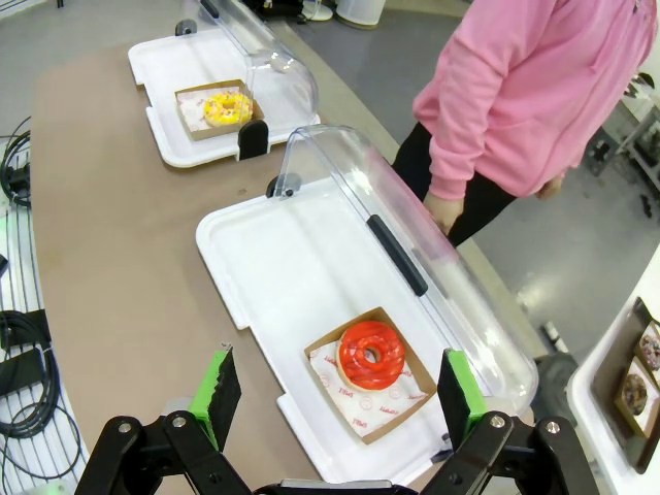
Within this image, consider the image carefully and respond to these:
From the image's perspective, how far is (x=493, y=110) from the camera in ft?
1.723

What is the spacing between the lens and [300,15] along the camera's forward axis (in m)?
2.623

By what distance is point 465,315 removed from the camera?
1.208 feet

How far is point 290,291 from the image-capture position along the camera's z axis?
0.519 m

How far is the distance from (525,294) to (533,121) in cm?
160.4

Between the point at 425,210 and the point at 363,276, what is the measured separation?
16.5 cm

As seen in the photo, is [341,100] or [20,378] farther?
[341,100]

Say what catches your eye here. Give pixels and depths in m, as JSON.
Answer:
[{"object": "red donut", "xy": [371, 354], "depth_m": 0.476}]

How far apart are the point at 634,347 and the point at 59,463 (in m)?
1.205

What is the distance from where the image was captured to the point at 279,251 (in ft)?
1.791

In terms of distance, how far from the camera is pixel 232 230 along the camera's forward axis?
539 millimetres

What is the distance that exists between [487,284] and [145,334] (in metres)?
1.728

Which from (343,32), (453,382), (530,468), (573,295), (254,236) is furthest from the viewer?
(343,32)

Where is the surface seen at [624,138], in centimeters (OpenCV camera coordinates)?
(349.9, -138.9, 331.5)

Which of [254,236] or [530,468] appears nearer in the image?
[530,468]

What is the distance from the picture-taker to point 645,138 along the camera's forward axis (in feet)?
10.558

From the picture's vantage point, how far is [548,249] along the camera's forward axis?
209.4 centimetres

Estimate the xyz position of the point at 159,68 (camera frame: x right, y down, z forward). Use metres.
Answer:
(-0.385, -0.420, 0.707)
